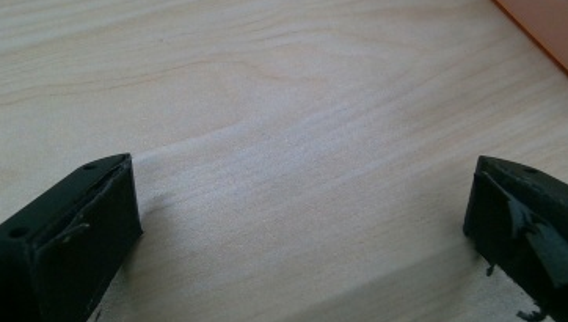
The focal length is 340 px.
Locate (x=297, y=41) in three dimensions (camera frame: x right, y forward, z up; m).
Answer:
(0.005, 0.129, 0.046)

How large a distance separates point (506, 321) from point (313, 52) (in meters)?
0.102

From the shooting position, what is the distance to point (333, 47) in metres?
0.129

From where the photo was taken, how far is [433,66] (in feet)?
0.416

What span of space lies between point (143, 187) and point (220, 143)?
2.7 centimetres

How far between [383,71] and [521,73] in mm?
51

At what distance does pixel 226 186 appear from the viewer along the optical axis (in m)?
0.105

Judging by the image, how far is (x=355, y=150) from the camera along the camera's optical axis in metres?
0.112

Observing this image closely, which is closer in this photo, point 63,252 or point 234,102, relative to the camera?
point 63,252

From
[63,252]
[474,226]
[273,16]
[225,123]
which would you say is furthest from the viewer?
[273,16]

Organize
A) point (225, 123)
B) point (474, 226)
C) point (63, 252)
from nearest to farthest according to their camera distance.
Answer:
point (63, 252) < point (474, 226) < point (225, 123)

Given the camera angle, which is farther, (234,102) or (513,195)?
(234,102)

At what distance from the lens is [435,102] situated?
4.74 inches

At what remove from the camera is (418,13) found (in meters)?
0.138

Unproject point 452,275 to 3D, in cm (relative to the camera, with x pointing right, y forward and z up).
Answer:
(4.7, 9.7, -3.2)

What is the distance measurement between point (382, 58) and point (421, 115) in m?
0.027

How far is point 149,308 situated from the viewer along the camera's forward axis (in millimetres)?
90

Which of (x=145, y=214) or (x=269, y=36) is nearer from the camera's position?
(x=145, y=214)

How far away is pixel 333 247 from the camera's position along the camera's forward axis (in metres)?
0.099

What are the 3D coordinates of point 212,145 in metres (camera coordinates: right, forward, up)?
(-0.023, 0.110, 0.005)

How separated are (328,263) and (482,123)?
7.2cm

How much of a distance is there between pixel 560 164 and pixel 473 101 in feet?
0.107

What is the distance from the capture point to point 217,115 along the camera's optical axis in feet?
0.378
